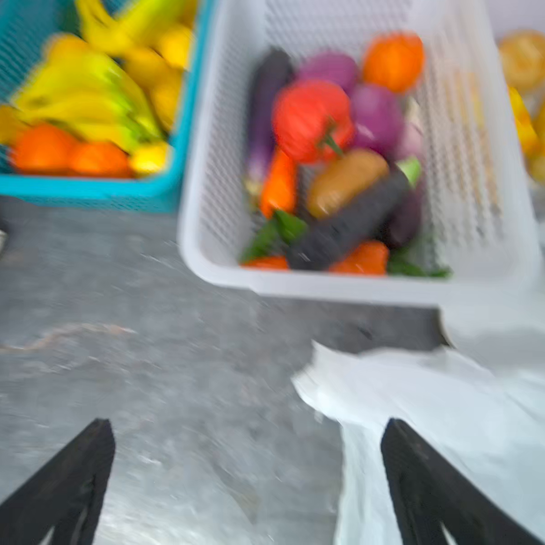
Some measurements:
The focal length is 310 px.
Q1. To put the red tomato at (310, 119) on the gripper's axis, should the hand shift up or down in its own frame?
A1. The gripper should go up.

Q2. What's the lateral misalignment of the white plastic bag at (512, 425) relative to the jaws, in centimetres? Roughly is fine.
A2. My estimate is 21 cm to the right.

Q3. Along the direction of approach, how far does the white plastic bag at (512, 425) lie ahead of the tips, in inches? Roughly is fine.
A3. About 4 in along the axis.

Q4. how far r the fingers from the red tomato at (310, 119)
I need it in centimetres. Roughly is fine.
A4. About 26 cm straight-line.

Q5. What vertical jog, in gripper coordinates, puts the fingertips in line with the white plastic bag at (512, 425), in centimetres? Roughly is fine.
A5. Go 12 cm down.

